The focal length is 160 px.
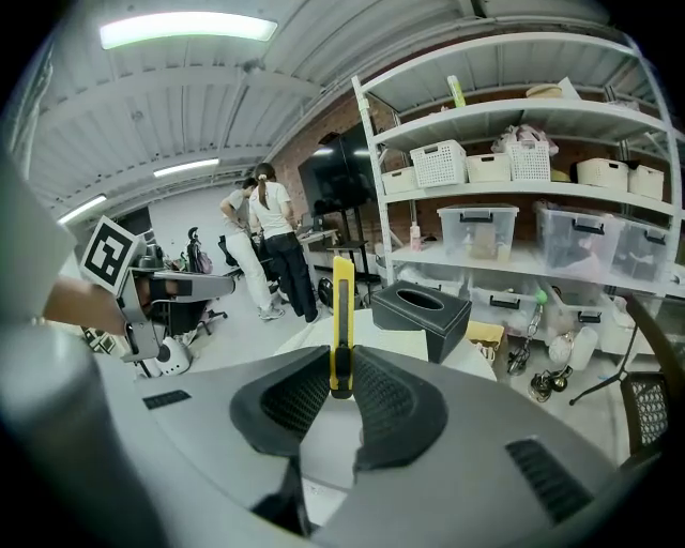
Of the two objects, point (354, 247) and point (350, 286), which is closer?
point (350, 286)

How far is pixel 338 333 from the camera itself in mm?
101

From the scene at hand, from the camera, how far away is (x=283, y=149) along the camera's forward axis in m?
2.661

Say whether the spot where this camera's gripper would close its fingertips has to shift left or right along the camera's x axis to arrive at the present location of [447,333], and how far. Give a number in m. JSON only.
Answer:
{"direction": "right", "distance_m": 0.183}

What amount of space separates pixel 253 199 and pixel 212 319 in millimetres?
1883

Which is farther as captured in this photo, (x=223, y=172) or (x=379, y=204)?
(x=223, y=172)

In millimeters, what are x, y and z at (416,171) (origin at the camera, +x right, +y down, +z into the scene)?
(404, -557, 769)

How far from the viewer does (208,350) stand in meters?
1.353

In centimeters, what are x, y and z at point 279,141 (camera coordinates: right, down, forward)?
(-121.8, -249.2, 248.3)

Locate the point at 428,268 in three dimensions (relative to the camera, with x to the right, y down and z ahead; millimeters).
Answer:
(650, -32, 1159)

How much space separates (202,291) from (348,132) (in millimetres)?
1628

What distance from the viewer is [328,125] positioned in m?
1.794

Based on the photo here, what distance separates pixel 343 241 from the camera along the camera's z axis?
188.2 centimetres

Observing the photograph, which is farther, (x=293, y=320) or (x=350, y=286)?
(x=293, y=320)

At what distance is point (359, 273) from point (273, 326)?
4.452 feet

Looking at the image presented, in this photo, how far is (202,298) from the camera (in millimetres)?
158

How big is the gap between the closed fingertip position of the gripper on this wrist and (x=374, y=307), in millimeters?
307

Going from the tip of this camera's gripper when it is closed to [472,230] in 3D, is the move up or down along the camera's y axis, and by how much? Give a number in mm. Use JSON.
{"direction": "up", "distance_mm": 274}

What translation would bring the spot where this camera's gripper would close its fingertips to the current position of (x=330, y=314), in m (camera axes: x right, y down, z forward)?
(-0.139, 0.396, 1.596)

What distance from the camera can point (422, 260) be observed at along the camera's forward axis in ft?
3.357

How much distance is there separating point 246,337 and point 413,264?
5.916 feet

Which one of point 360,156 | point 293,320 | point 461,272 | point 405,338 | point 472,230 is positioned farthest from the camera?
point 293,320

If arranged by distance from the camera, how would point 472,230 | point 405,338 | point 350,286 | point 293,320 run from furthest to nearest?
point 293,320 → point 472,230 → point 405,338 → point 350,286

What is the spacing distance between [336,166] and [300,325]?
1661 mm

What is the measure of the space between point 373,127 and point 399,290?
1.228 meters

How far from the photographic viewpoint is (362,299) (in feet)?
5.697

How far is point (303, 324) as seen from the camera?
1626 millimetres
